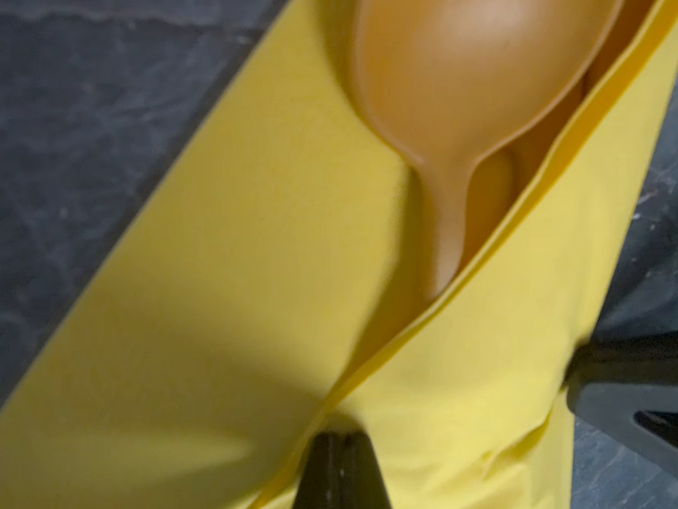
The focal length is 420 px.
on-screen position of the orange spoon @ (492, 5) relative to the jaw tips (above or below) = Above.
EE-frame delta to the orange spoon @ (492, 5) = Right by 0.9 inches, then up by 3.4 inches, then forward by 0.1 inches.
